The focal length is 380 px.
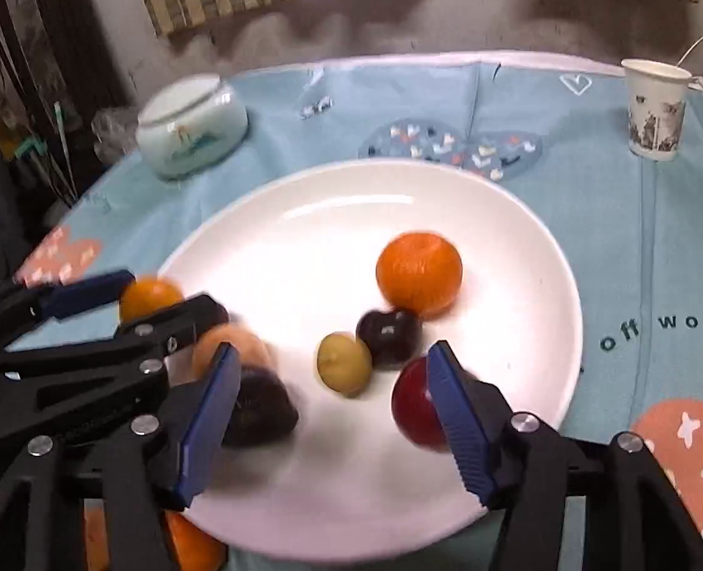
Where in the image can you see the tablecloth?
(682, 282)

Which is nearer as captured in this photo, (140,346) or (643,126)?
(140,346)

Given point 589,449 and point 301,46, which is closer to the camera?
point 589,449

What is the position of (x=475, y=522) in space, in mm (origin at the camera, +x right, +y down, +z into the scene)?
(54, 104, 135)

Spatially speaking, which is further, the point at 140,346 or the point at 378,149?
the point at 378,149

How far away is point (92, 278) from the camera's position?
0.164 metres

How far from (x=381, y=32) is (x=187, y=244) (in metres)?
0.893

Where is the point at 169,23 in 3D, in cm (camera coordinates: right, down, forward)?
(-57.7, -82.2, 89.7)

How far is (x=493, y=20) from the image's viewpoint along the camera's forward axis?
721 mm

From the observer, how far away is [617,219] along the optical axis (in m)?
0.223

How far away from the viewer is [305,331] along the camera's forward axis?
0.723 ft

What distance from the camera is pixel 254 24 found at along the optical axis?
0.912 m

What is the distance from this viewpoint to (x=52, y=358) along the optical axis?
90mm

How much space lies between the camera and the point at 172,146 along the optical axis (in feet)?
1.147

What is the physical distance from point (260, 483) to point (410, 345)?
0.324ft

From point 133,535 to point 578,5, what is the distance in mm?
1061

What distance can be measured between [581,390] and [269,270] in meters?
0.207

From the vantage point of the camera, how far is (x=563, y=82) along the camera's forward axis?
13.78 inches

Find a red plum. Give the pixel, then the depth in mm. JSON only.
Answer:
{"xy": [416, 403], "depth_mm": 145}

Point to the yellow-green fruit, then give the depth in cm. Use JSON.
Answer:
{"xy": [344, 364], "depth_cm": 17.2}
